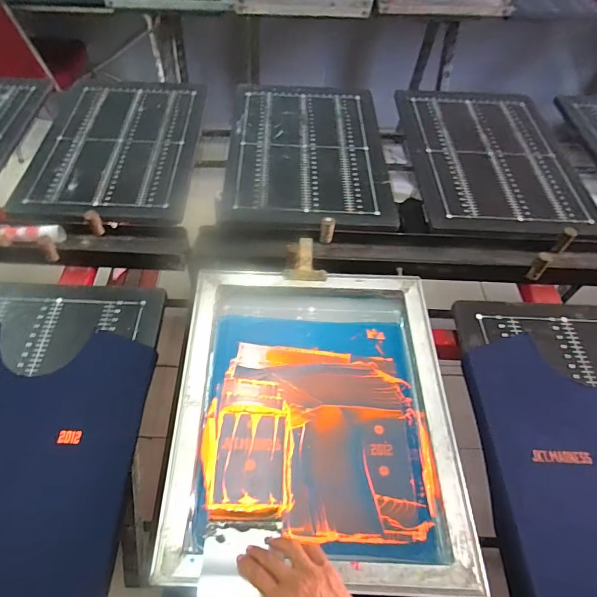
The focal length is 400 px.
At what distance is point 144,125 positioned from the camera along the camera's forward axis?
1.07 meters

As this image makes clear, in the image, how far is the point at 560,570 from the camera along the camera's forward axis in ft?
1.82

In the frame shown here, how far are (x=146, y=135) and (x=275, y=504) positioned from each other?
0.95m

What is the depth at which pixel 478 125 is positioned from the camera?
116.7cm

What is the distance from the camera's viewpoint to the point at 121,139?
1021 mm

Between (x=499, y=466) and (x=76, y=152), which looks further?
(x=76, y=152)

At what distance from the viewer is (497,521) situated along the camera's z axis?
0.60m

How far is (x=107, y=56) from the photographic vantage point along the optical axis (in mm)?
1960

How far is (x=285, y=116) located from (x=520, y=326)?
777 millimetres

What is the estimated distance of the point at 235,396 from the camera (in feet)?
2.06

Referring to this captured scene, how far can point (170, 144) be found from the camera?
3.390ft

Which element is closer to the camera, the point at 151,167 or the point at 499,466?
the point at 499,466

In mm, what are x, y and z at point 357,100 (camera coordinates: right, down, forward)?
(155, -538, 1205)

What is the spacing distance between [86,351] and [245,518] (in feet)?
1.30

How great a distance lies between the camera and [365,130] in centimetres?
111.8

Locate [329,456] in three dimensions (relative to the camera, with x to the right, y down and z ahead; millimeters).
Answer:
(44, 240, 578)

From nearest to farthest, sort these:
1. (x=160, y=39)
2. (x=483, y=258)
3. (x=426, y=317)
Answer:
(x=426, y=317) < (x=483, y=258) < (x=160, y=39)

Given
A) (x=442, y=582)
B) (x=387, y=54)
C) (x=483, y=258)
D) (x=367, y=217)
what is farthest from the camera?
(x=387, y=54)

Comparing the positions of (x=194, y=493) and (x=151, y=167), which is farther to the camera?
(x=151, y=167)

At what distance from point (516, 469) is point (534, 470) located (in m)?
0.03

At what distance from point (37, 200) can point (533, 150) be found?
3.905 feet

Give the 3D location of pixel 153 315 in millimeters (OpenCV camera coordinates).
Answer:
(-271, 37, 715)

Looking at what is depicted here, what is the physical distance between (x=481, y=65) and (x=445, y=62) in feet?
0.80
